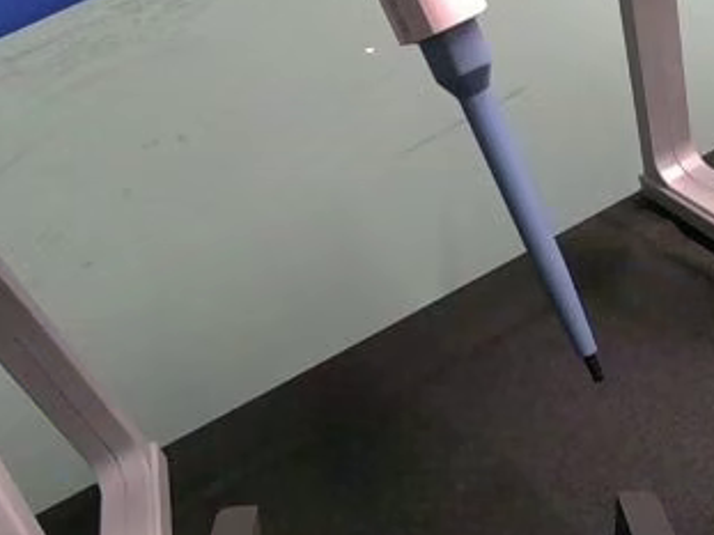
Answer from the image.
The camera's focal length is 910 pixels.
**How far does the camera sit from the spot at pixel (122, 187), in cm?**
The camera is 66.3 centimetres from the spot at pixel (122, 187).

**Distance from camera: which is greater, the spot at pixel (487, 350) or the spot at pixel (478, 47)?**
It's the spot at pixel (487, 350).

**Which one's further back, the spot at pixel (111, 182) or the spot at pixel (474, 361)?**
The spot at pixel (111, 182) is deeper.

